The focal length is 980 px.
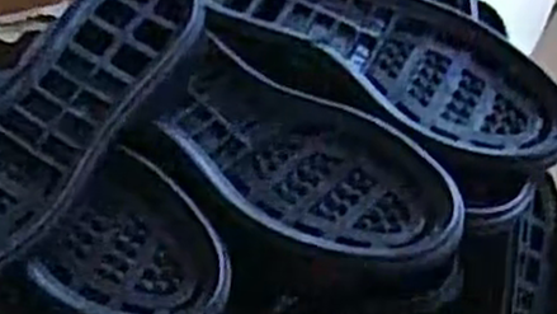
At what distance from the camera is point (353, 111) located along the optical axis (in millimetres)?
559

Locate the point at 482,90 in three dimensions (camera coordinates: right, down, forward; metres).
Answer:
(0.117, -0.038, 0.560)

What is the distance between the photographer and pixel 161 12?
0.561m

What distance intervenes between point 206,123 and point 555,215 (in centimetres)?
21.7

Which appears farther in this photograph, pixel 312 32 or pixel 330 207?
pixel 312 32

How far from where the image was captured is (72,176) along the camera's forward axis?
526mm

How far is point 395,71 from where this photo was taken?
57.8 cm

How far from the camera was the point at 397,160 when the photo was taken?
1.749 feet

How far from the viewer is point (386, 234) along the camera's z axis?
0.507 meters

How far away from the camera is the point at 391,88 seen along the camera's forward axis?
0.575 m

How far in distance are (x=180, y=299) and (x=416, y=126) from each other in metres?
0.161

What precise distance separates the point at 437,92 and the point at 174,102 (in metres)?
0.152

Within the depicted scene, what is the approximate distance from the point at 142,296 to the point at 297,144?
4.68 inches

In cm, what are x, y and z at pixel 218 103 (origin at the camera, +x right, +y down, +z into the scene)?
(-3.4, -3.1, 56.7)

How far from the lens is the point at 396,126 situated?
1.808ft

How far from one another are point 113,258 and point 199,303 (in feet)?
0.181

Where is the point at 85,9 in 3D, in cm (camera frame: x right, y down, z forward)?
(-10.7, -8.2, 55.4)

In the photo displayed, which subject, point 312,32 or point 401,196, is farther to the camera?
point 312,32

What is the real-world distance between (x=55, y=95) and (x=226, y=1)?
0.118 m

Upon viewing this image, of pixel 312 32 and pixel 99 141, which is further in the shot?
pixel 312 32

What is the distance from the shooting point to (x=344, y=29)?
0.584 metres
